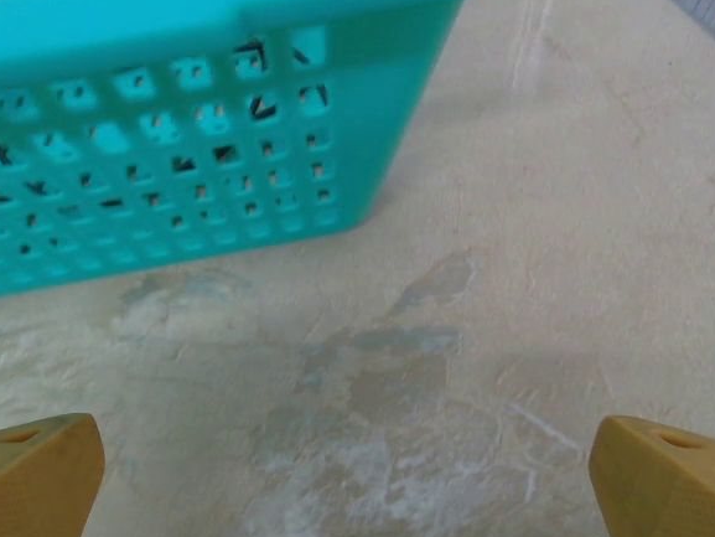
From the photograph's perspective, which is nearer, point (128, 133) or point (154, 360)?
point (128, 133)

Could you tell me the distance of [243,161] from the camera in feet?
0.376

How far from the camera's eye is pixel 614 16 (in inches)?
9.56

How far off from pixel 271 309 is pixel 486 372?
0.069 metres

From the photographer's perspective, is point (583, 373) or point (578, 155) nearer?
point (583, 373)

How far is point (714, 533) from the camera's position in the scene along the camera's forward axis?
0.218 feet

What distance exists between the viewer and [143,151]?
103 millimetres

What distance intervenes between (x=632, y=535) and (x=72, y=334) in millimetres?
157

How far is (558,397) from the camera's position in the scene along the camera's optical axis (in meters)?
0.139

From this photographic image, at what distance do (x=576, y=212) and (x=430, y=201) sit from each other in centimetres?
5.2

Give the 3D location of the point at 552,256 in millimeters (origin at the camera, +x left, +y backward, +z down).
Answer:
(-65, -166, -4)

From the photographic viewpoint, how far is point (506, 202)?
179mm

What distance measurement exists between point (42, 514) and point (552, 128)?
0.666 ft

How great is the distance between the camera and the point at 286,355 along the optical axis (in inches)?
5.84

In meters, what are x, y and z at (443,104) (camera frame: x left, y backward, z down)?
(-0.036, -0.209, -0.070)

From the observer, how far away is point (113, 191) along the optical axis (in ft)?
0.372

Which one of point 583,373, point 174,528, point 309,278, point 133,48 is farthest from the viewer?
point 309,278

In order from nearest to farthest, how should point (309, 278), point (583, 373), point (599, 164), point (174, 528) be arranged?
1. point (174, 528)
2. point (583, 373)
3. point (309, 278)
4. point (599, 164)

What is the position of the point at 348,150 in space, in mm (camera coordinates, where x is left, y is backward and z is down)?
(2, -123, -30)

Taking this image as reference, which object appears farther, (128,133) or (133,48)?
(128,133)

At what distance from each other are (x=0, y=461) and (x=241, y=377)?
0.076 m

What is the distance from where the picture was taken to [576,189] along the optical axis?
0.182 meters

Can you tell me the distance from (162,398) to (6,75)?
10.3 centimetres
